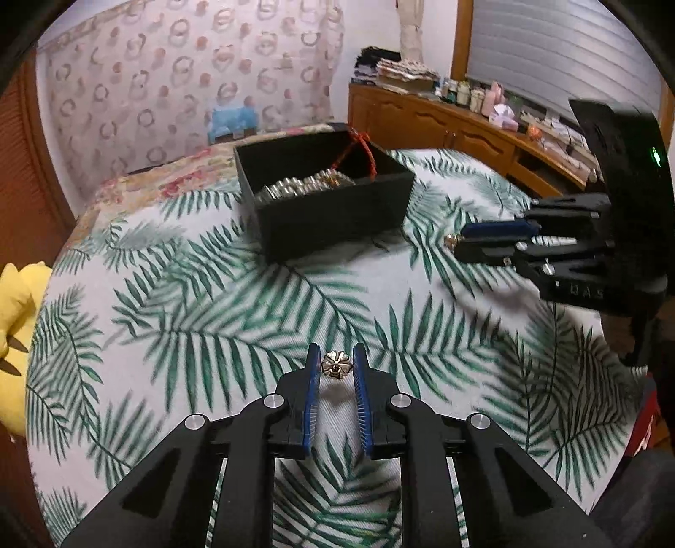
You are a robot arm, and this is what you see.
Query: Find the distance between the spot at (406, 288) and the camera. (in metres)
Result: I'd estimate 0.19 m.
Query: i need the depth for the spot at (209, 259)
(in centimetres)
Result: About 20 cm from the camera.
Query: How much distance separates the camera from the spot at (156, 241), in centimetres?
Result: Estimated at 21 cm.
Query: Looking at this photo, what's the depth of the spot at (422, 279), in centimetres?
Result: It's roughly 19 cm from the lens.
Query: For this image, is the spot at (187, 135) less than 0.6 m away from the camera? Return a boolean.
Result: false
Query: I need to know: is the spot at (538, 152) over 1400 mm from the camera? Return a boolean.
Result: false
